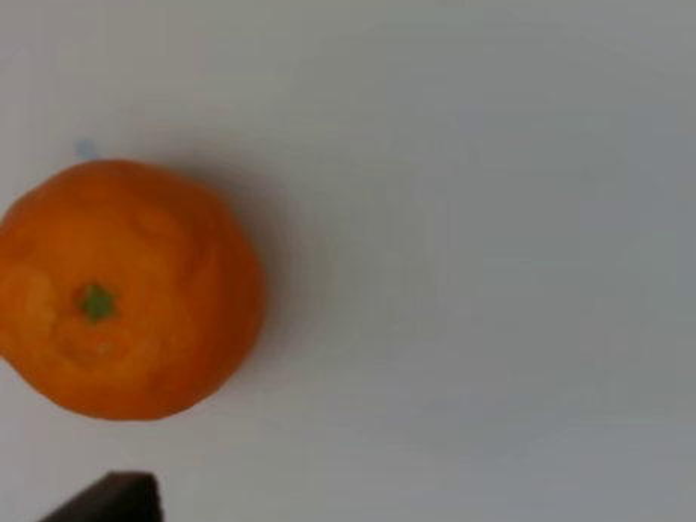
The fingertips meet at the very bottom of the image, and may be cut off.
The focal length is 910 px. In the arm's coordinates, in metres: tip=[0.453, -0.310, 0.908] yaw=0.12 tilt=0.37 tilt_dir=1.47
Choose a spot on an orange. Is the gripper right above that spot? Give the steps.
Orange: pixel (123, 290)
Where the gripper would land: (447, 355)
Gap right in the image ≈ -0.088 m
Gap up in the image ≈ 0.025 m
Image right, in the arm's axes = (cos(yaw), sin(yaw)) = (cos(0.12), sin(0.12)) = (0.993, 0.120)
Image up, in the arm's axes = (-sin(yaw), cos(yaw)) = (-0.120, 0.993)
Move = gap right × image right + gap up × image up = -0.088 × (0.993, 0.120) + 0.025 × (-0.120, 0.993) = (-0.090, 0.014) m
Target = tip + move = (0.453, -0.310) + (-0.090, 0.014) = (0.363, -0.296) m
Distance to move = √((-0.090)² + 0.014²) = 0.091 m
Lined up (within 0.02 m)? 0.091 ≥ 0.02, so no
